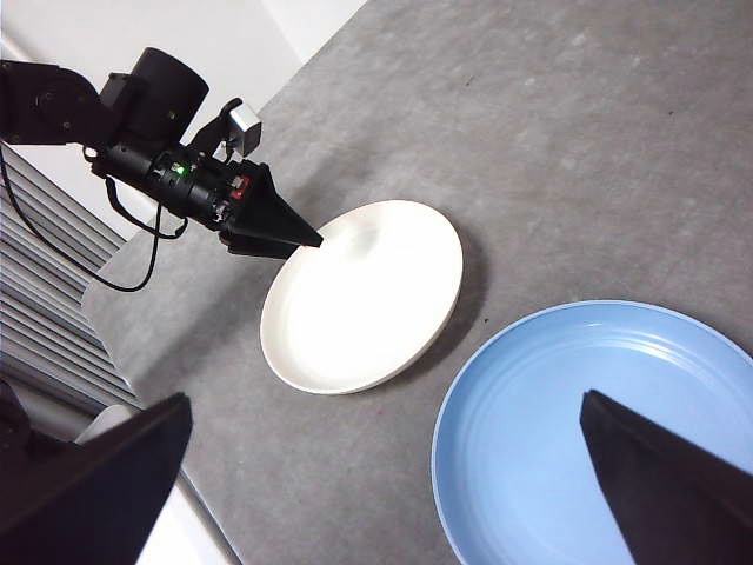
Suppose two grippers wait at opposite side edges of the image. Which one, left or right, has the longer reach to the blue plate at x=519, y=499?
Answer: left
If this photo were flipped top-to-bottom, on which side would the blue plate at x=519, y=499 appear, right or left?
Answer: right
